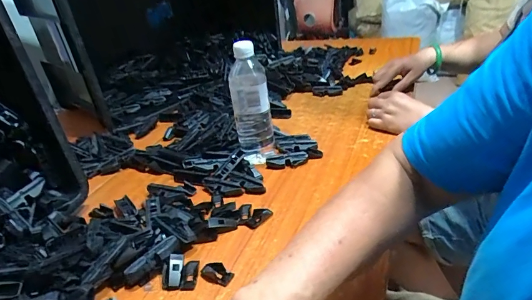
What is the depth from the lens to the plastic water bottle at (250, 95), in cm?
60.7
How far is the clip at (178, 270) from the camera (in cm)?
43.5
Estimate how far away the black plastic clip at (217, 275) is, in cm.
43.1
